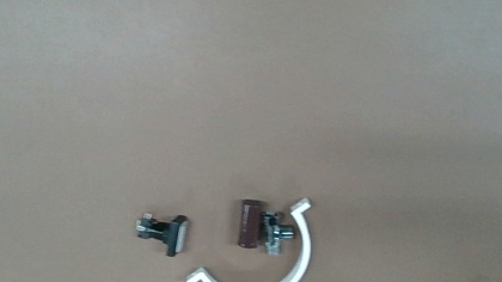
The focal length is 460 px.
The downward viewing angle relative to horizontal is 82°.
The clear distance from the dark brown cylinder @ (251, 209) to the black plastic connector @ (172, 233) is 7 centimeters.
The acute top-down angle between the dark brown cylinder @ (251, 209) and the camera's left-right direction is 90°.
